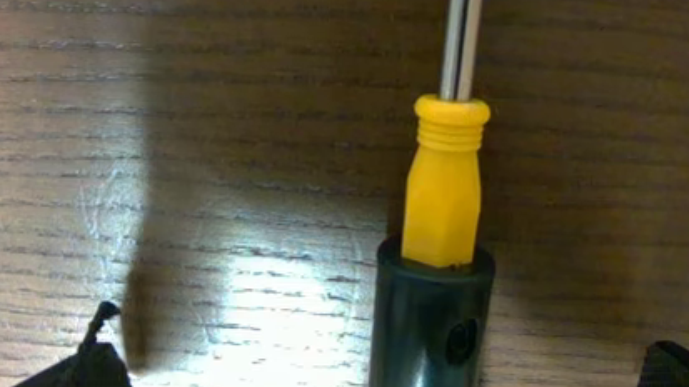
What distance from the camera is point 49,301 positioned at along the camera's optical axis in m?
0.104

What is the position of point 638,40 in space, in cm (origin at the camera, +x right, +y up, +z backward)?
(4.5, 2.3, -7.9)

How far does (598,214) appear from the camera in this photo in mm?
89

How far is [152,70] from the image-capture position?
0.287 feet

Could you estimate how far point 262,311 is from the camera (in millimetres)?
101

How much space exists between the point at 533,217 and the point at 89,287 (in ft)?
0.265

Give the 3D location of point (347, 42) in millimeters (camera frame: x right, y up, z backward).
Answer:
(1, 23, -83)

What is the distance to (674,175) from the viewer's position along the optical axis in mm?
86

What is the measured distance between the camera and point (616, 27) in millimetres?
79

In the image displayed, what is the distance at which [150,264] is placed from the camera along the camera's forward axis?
0.099 meters

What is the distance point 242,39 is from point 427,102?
0.101ft

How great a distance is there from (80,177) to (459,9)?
6.8cm

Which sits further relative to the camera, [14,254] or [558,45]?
[14,254]

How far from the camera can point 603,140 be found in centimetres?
8.5

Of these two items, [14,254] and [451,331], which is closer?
[451,331]

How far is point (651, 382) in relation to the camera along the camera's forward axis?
0.088 metres

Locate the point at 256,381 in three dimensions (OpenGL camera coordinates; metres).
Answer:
(-0.017, -0.036, -0.106)

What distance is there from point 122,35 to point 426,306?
6.2 cm

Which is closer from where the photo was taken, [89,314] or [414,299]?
[414,299]

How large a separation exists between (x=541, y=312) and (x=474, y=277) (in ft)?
0.088
